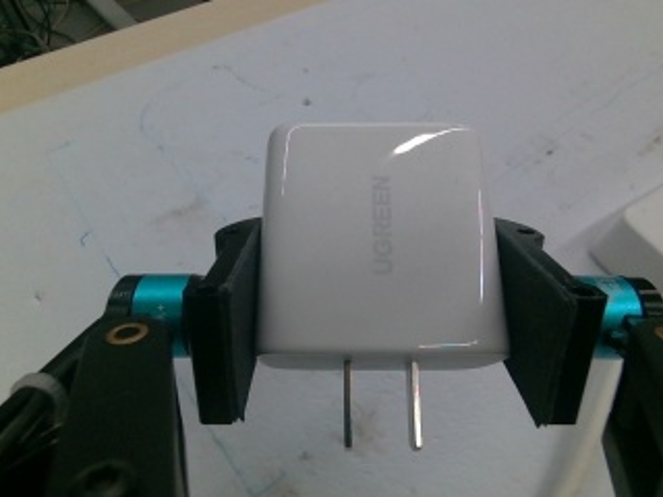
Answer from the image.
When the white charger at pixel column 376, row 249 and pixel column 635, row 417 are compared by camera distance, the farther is the white charger at pixel column 376, row 249.
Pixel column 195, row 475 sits 16.2 centimetres from the camera.
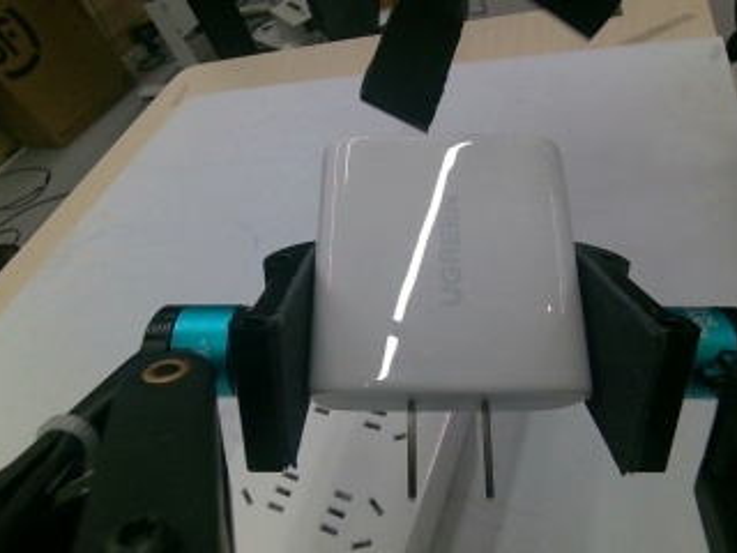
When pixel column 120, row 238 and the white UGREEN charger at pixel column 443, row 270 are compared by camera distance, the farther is pixel column 120, row 238.
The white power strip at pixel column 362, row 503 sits 18.9 centimetres from the camera.
